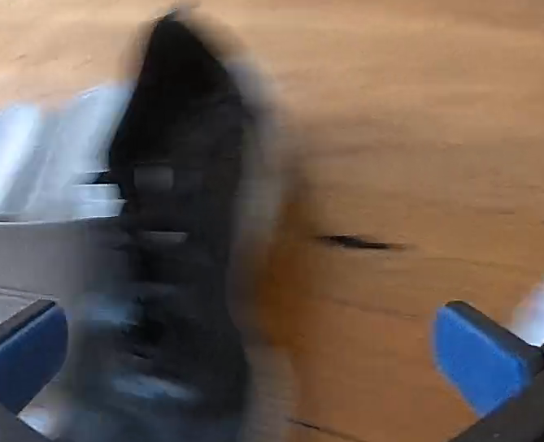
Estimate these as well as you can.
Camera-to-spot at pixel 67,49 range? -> 20.2 inches
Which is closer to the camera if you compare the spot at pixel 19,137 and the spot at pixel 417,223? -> the spot at pixel 417,223
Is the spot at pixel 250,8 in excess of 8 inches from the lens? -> yep
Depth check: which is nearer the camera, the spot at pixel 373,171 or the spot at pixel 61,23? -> the spot at pixel 373,171
